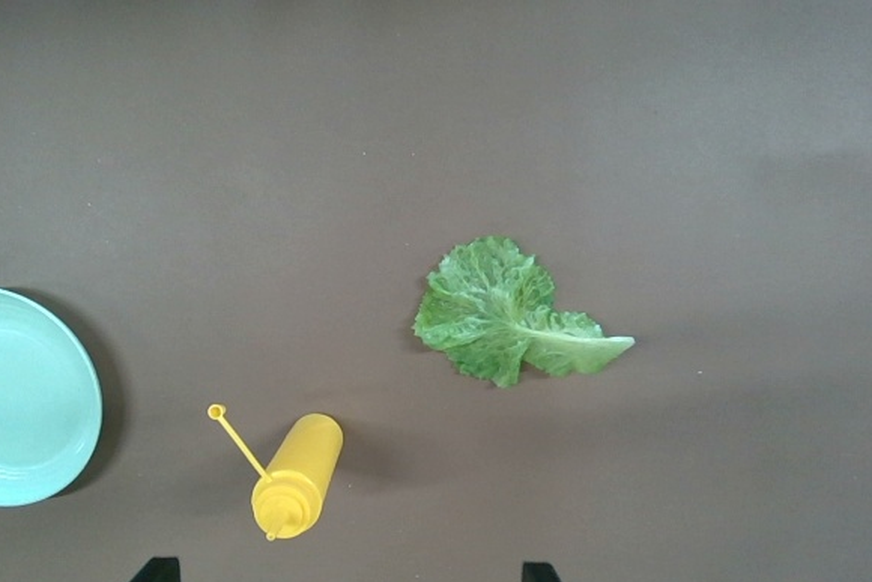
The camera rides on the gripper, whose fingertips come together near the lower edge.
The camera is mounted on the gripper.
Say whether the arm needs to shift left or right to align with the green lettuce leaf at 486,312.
I'd say right.
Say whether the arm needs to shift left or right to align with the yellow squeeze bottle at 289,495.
I'd say left.
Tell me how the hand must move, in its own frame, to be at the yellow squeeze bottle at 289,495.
It's 56 mm left, 51 mm down and 211 mm forward in the gripper's frame.
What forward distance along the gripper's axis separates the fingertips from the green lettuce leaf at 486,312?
Estimated 329 mm.
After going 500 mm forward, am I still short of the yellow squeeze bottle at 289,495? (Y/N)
N.
